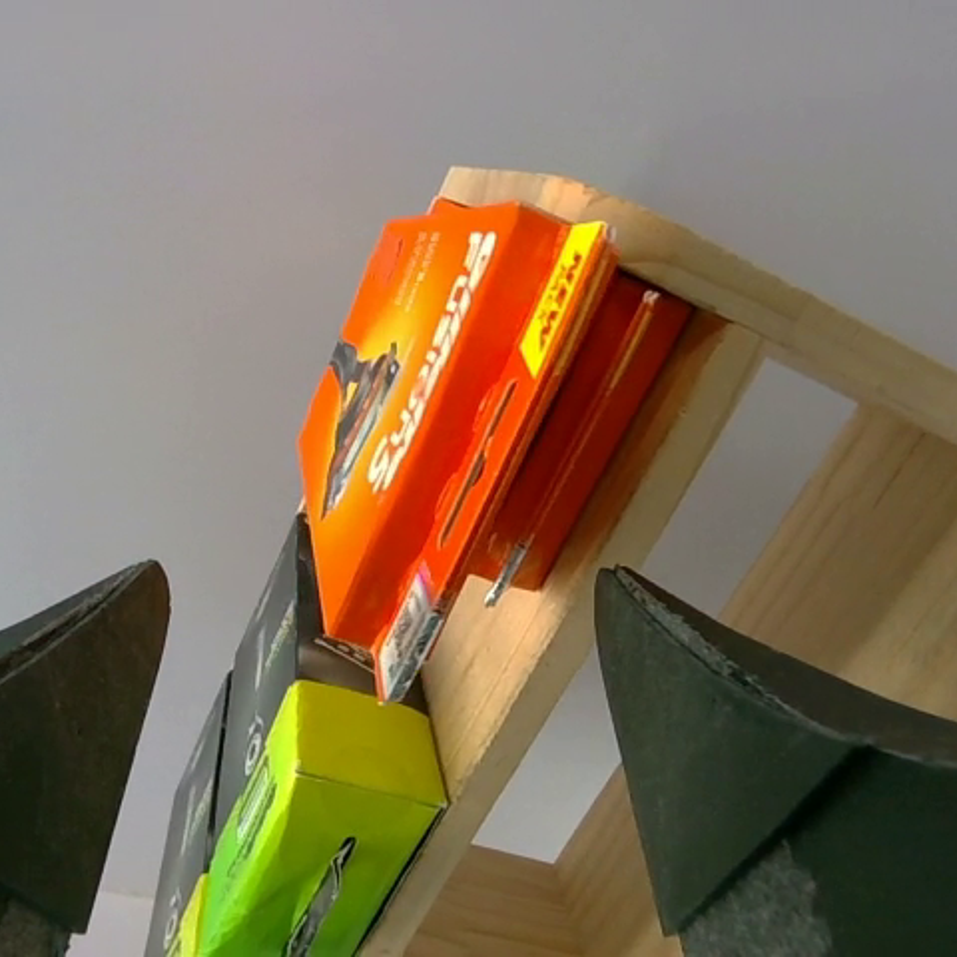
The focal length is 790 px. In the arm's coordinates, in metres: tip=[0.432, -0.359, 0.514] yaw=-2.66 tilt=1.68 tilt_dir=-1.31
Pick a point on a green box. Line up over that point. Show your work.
Green box: at (331, 792)
Going straight down, the gripper lands at: (427, 593)
Error right in the image ≈ -0.117 m
Error up in the image ≈ 0.031 m (measured parallel to the ground, though from here the point appears below the landing spot)
Image right, in the arm's axes = (cos(yaw), sin(yaw)) = (cos(-2.66), sin(-2.66)) = (-0.886, -0.463)
Image up, in the arm's axes = (-sin(yaw), cos(yaw)) = (0.463, -0.886)
Move = error right × image right + error up × image up = -0.117 × (-0.886, -0.463) + 0.031 × (0.463, -0.886) = (0.118, 0.027) m
Goal = tip + move = (0.432, -0.359) + (0.118, 0.027) = (0.550, -0.332) m
Length of the move = √(0.118² + 0.027²) = 0.121 m
Lined up already (within 0.02 m)? 0.121 ≥ 0.02, so no
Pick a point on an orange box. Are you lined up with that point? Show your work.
Orange box: at (465, 327)
Going straight down, the gripper lands at: (427, 593)
Error right in the image ≈ 0.038 m
Error up in the image ≈ 0.036 m
Image right, in the arm's axes = (cos(yaw), sin(yaw)) = (cos(-2.66), sin(-2.66)) = (-0.886, -0.463)
Image up, in the arm's axes = (-sin(yaw), cos(yaw)) = (0.463, -0.886)
Move = error right × image right + error up × image up = 0.038 × (-0.886, -0.463) + 0.036 × (0.463, -0.886) = (-0.017, -0.049) m
Goal = tip + move = (0.432, -0.359) + (-0.017, -0.049) = (0.415, -0.408) m
Length of the move = √((-0.017)² + (-0.049)²) = 0.052 m
Lined up (within 0.02 m)? 0.052 ≥ 0.02, so no
